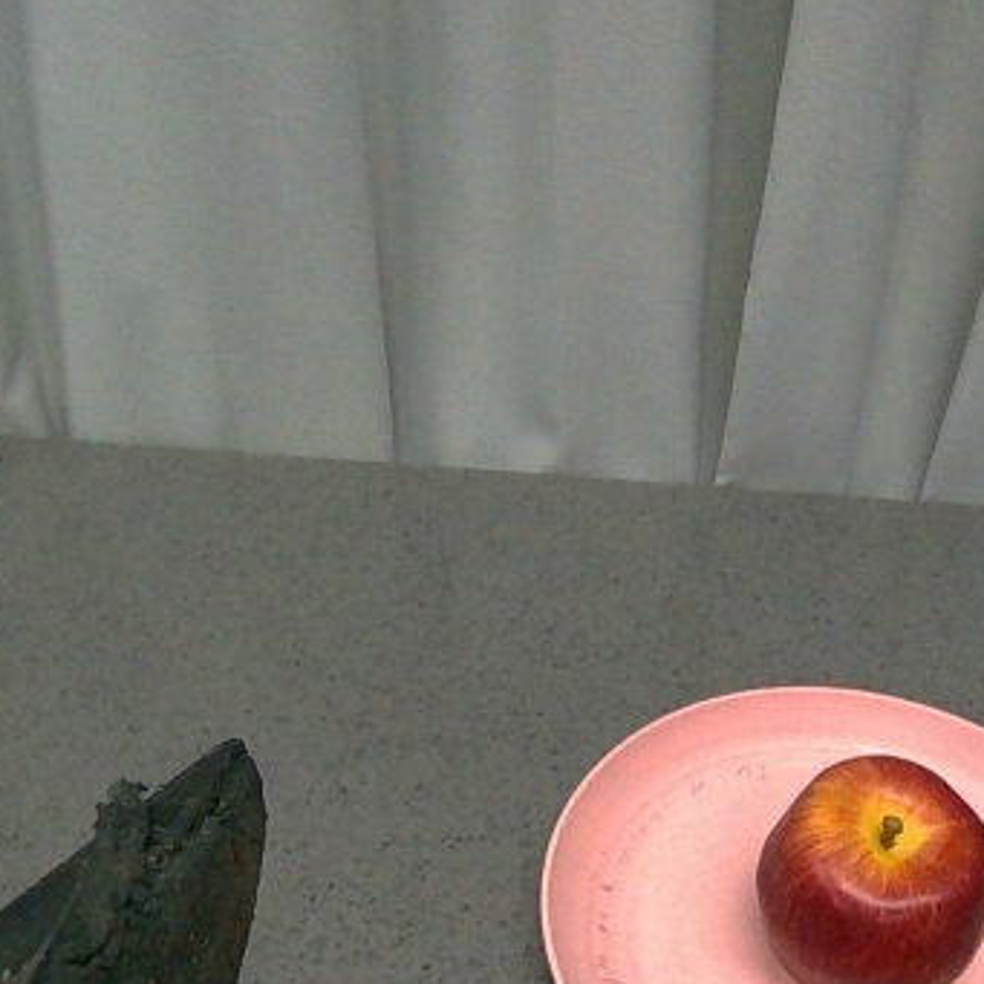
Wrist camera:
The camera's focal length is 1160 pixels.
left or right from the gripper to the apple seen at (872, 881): Right
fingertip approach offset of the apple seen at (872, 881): 18.9 centimetres
